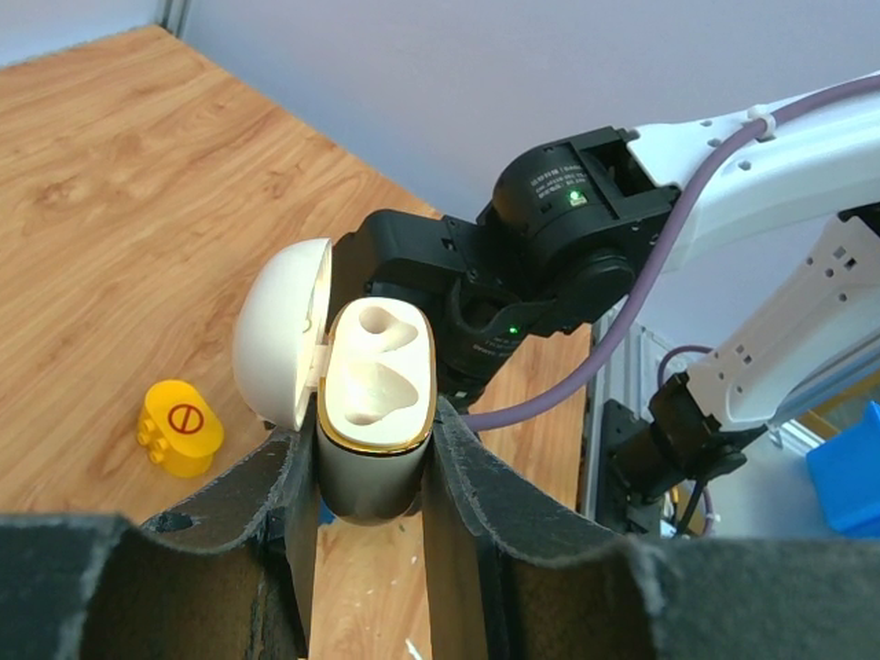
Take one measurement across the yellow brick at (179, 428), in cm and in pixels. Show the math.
True size ≈ 5.0 cm
Edge pixels: (148, 452), (209, 406)
Apparent size = √((209 − 148)² + (452 − 406)²) = 76 px
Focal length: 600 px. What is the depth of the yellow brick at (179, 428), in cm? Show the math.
Distance from the camera = focal length × true size / apparent size = 600 × 5.0 / 76 = 39.5 cm
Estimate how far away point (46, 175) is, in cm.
52.6
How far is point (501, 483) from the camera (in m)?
0.09
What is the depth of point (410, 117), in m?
0.80
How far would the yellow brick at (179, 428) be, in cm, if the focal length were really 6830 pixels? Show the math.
Distance from the camera = focal length × true size / apparent size = 6830 × 5.0 / 76 = 449.3 cm
